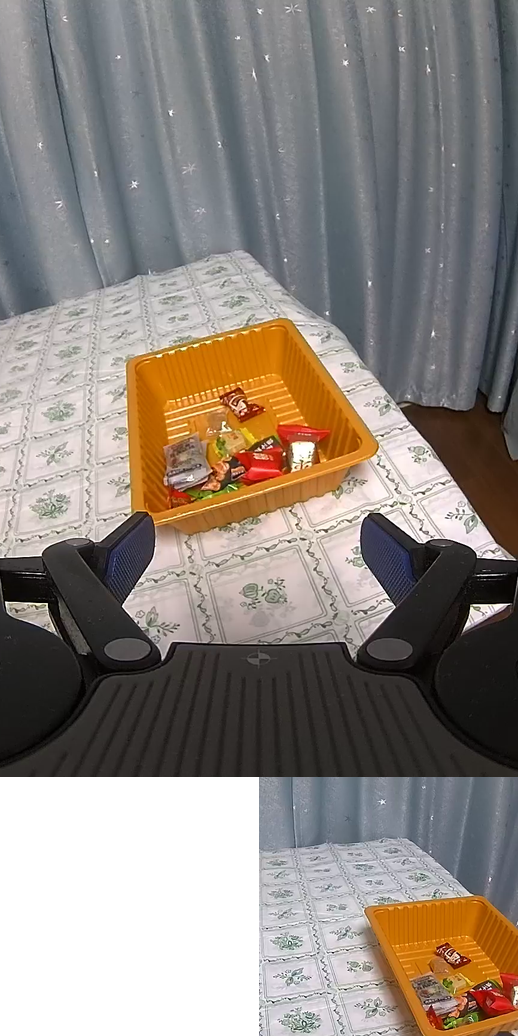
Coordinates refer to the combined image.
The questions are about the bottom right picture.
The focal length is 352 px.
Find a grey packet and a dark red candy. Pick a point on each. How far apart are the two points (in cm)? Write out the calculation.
Grey packet: pixel (429, 990), depth ≈ 44.6 cm
Dark red candy: pixel (451, 953), depth ≈ 54.3 cm
Difference in the image plane ≈ 6.8 cm
Depth difference = 54.3 − 44.6 = 9.7 cm
Total distance = √(difference in the image plane² + depth difference²) = √(6.8² + 9.7²) = 11.8 cm
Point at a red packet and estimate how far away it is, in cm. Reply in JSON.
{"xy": [494, 1001], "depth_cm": 41.2}
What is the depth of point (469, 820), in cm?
112.3
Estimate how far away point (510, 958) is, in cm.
51.0
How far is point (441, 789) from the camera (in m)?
1.047
